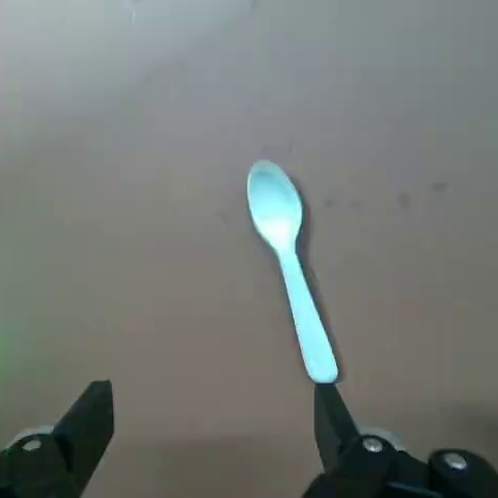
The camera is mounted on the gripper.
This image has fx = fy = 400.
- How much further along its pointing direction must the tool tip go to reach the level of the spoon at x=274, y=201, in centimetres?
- Around 11.6 centimetres
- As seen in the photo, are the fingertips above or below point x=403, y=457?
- Above
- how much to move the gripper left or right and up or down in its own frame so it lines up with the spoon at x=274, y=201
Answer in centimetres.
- 3.2 centimetres right; 7.4 centimetres up
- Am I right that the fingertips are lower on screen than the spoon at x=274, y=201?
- Yes
